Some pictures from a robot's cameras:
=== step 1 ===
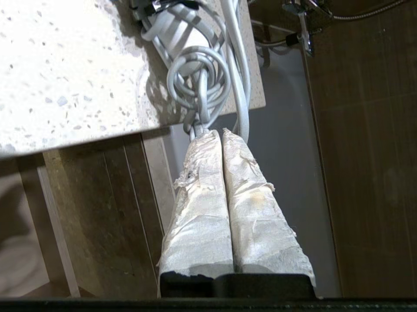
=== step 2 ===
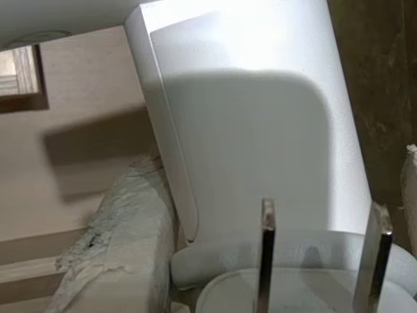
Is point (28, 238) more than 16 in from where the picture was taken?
Yes.
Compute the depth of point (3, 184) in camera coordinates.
25.7 in.
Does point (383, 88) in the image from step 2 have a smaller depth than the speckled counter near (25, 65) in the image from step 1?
No.
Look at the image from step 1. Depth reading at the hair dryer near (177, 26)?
7.2 in.
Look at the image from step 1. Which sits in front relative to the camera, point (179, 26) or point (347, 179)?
Point (179, 26).
